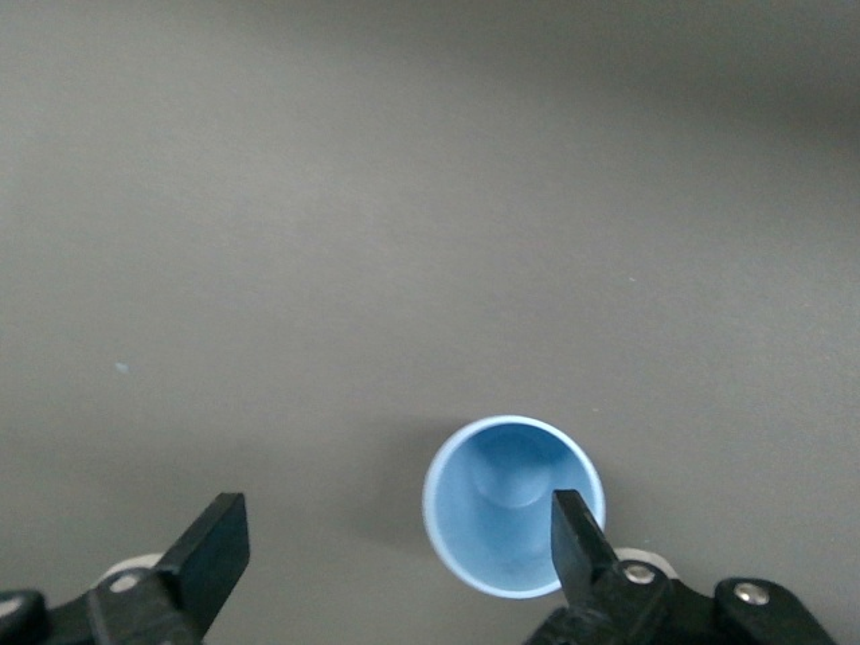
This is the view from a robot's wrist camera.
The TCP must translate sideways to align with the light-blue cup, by 4.8cm right.
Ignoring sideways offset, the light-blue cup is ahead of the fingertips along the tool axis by 16.7cm.
